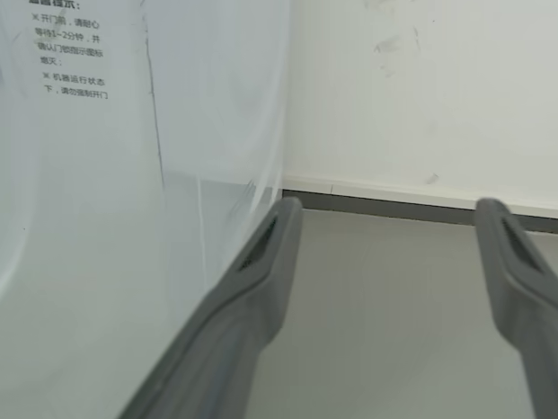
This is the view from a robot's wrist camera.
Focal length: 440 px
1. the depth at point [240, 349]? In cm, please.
About 8.1 centimeters
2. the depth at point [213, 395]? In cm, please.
About 7.3 centimeters
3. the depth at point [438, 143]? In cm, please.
About 87.5 centimeters
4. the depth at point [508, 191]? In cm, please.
About 90.1 centimeters
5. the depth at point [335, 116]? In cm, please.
About 89.1 centimeters
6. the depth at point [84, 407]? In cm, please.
About 40.9 centimeters
